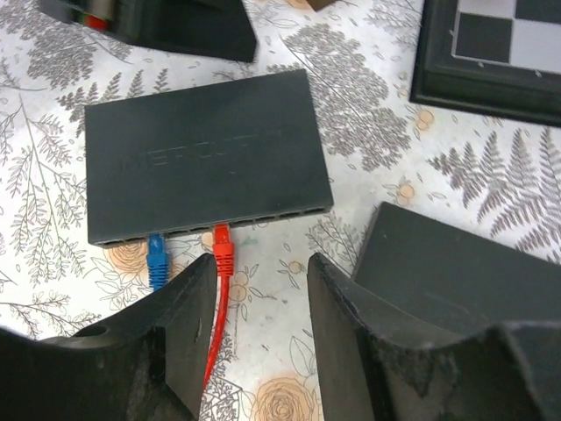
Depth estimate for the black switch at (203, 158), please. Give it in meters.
0.250

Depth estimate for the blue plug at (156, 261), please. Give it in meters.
0.243

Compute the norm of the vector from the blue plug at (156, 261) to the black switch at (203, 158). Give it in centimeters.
7.4

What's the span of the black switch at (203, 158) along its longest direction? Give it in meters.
0.157

